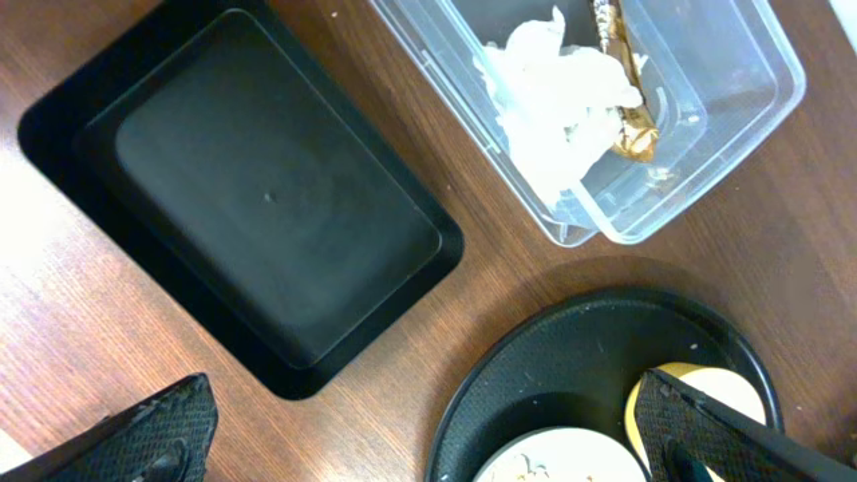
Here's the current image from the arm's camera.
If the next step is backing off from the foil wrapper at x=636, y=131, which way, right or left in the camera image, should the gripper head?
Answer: left
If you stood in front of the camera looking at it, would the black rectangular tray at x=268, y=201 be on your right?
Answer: yes
